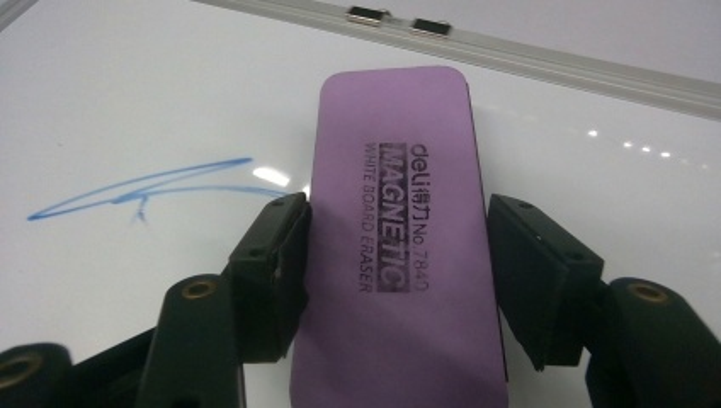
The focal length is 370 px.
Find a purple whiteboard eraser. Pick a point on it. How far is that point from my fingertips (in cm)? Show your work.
Where the fingertips would meet: pixel (389, 225), depth ≈ 11.2 cm
Purple whiteboard eraser: pixel (398, 349), depth ≈ 7.7 cm
Ahead = object depth - fingertip depth = 7.7 - 11.2 = -3.5 cm
Right of the fingertips ≈ -0.1 cm
Down from the fingertips ≈ 2.4 cm
Straight-line distance = √(ahead² + right² + down²) = √((-3.5)² + (-0.1)² + 2.4²) = 4.2 cm
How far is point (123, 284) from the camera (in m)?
0.13
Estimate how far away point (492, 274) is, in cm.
8.2
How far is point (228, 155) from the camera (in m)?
0.15
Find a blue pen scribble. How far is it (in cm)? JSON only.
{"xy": [164, 179], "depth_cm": 15.3}
